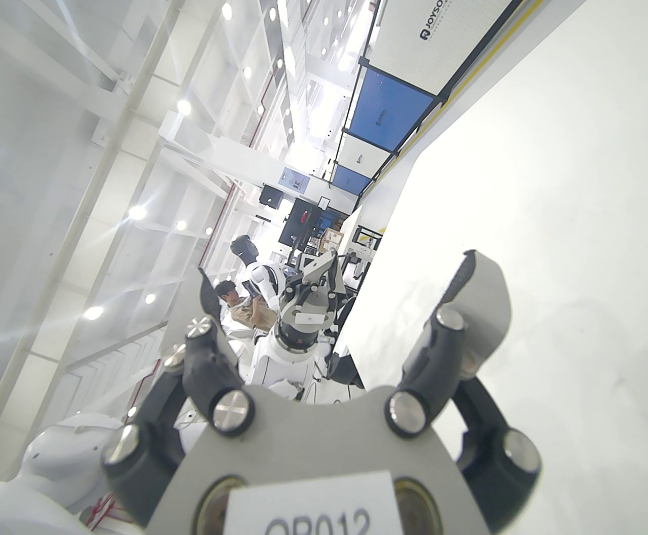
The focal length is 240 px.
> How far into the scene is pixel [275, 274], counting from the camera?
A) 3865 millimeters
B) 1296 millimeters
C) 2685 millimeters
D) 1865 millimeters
D)
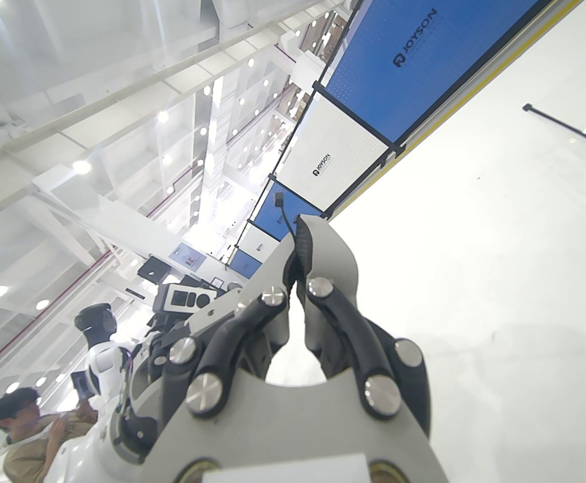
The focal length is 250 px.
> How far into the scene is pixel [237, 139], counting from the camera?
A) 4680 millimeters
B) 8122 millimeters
B)
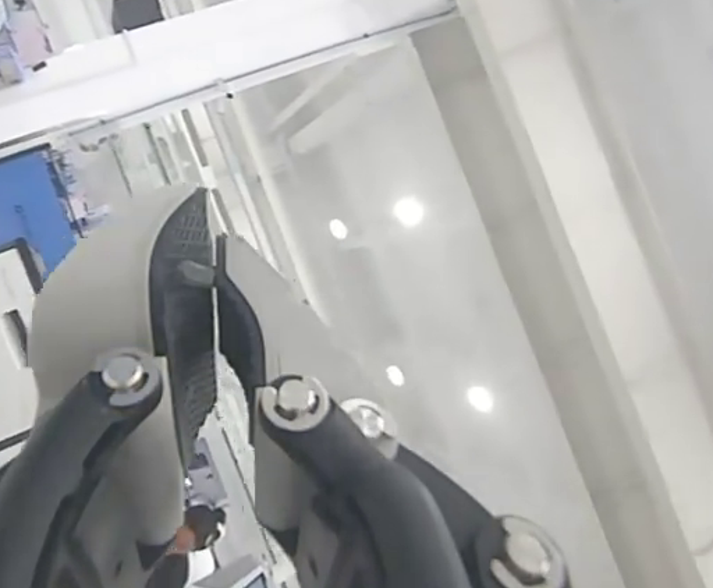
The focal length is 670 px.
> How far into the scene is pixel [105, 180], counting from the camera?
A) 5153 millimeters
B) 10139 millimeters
A)
